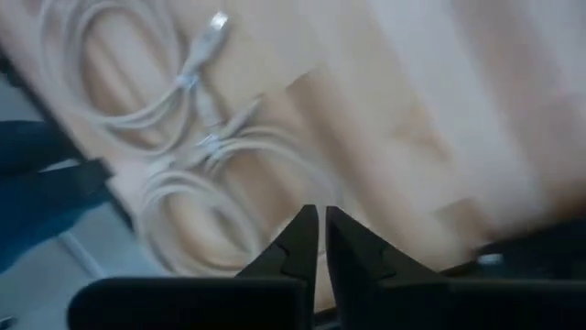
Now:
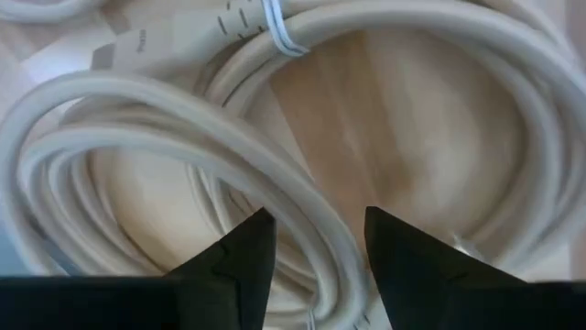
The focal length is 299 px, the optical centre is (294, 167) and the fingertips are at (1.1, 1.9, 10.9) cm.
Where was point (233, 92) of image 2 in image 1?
[211, 170]
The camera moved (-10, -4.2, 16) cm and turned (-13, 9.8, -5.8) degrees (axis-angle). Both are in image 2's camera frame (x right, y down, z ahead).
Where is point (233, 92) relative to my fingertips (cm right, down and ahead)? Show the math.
In image 1: (211, 170)
Lens distortion: small
Without the rotation = (211, 170) rotated by (13, -9.8, 5.8) degrees = (153, 87)
Shift in x = 153 − 233 = -80 px
Pixels from centre = 153 − 294 = -141 px
Depth = (focal length × move right − pixels from centre × move ahead) ÷ shift = (299 × (-10) − (-141) × 16) ÷ (-80) = (-2990 − (-2256)) ÷ (-80) = -734 ÷ (-80) = 9.2 cm
Right of the camera = (x − centre x) × depth ÷ focal length = (233 − 294) × 9.2 ÷ 299 = -1.9 cm
Down from the camera = (y − centre y) × depth ÷ focal length = (92 − 167) × 9.2 ÷ 299 = -2.3 cm
Offset = (right, down, depth) − fingertips = (-1.9, -2.3, 9.2) − (1.1, 1.9, 10.9) = (-3.0, -4.2, -1.7) cm
Would closing now pinch that exact spot? no
